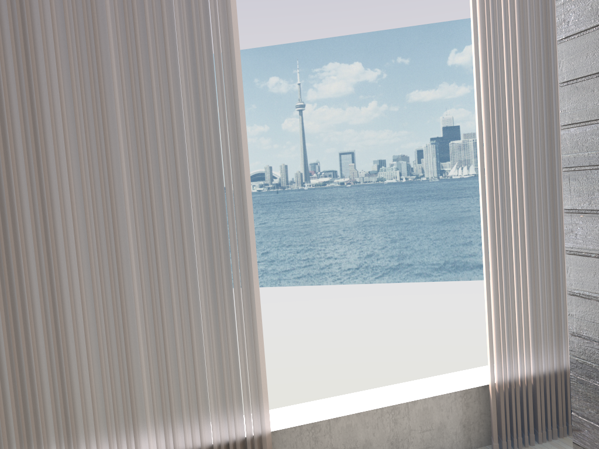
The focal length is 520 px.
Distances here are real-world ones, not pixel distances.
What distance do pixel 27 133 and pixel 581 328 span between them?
5.77 ft

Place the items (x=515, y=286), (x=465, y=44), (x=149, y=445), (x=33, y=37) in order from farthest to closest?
1. (x=465, y=44)
2. (x=515, y=286)
3. (x=149, y=445)
4. (x=33, y=37)

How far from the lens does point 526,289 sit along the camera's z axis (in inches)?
83.1

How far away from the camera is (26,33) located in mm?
1543

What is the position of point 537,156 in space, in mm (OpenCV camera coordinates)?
(965, -276, 2100)

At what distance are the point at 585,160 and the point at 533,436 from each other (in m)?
1.26

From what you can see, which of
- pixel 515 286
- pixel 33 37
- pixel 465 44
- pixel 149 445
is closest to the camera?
pixel 33 37

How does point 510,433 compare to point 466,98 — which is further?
point 466,98

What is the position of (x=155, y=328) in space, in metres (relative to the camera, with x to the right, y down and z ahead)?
(-0.47, 0.34, 1.68)

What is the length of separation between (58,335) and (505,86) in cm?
184

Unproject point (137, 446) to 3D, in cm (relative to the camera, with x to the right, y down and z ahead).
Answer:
(-52, 72, 168)

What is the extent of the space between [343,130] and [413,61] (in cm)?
551

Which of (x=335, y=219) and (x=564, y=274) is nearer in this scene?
(x=564, y=274)

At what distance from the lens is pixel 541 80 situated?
2087 mm

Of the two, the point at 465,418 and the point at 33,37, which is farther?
the point at 465,418

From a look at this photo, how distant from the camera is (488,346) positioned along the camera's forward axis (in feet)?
6.91

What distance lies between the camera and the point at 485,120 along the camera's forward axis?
204 centimetres

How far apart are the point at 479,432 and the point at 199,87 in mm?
1768

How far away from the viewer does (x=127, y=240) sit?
66.0 inches

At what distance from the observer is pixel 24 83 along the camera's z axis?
1.54 meters

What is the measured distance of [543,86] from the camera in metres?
2.12

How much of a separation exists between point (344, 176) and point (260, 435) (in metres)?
29.5

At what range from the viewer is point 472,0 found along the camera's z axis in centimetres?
198
